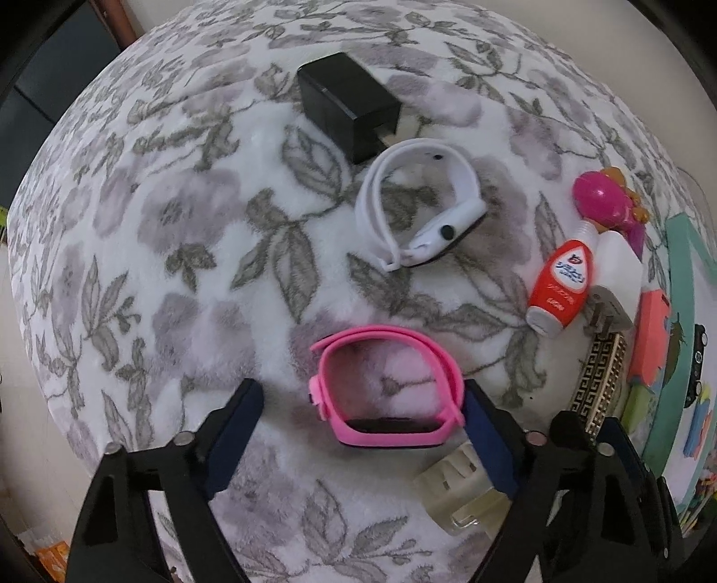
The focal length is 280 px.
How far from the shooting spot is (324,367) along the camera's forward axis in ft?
0.338

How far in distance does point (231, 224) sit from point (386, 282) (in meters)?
0.083

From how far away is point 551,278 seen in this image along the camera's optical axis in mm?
106

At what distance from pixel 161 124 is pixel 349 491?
274mm

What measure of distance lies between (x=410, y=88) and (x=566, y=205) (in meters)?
0.126

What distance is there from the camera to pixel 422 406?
0.371 ft

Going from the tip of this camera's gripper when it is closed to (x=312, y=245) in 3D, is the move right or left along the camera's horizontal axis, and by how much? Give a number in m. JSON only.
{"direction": "left", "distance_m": 0.020}

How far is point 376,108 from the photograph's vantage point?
9.5 cm

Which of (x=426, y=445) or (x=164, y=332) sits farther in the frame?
(x=164, y=332)

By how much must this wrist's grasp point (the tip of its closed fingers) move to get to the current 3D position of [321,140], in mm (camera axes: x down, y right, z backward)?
(-127, -19, 0)

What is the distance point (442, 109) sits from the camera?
0.134m

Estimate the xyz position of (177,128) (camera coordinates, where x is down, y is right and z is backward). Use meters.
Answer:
(-0.129, -0.129, -0.135)

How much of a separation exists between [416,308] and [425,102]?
13.3cm

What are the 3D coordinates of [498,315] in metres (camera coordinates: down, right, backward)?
(0.004, 0.067, -0.119)

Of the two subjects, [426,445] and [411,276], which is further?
[411,276]

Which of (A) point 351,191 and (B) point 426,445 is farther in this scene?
(A) point 351,191

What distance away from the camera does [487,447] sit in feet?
0.249

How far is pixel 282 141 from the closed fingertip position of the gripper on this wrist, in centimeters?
13.5

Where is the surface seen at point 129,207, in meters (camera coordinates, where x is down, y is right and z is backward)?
(-0.067, -0.151, -0.127)

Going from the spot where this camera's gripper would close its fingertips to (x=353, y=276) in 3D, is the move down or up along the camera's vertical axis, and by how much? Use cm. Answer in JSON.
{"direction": "up", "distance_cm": 4.8}

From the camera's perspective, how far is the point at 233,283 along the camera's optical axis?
0.393 feet

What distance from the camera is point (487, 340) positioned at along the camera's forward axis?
0.117m

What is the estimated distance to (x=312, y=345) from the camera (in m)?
0.115

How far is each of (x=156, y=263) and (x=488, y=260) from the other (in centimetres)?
17.5

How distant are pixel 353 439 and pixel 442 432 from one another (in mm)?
34
